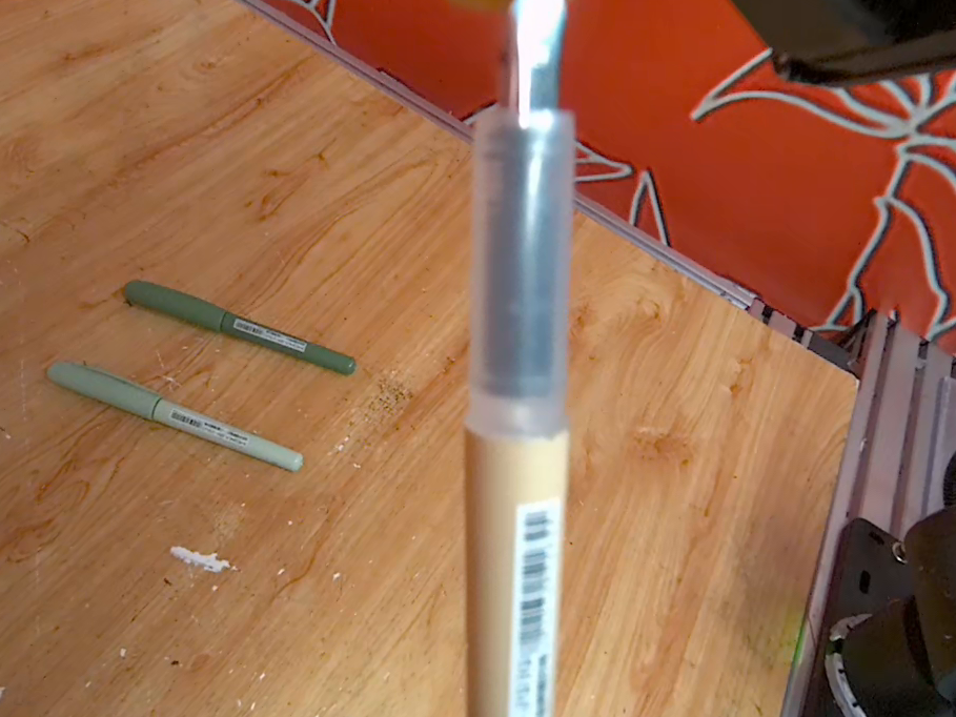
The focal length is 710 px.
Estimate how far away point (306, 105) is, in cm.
55.9
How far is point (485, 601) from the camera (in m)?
0.08
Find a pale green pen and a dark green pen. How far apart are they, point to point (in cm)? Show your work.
Pale green pen: pixel (92, 382), depth ≈ 37.7 cm
Dark green pen: pixel (161, 299), depth ≈ 41.8 cm
Offset in the image plane ≈ 5.0 cm
Depth offset = 41.8 − 37.7 = 4.1 cm
Total distance = √(offset in the image plane² + depth offset²) = √(5.0² + 4.1²) = 6.5 cm
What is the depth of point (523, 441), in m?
0.07
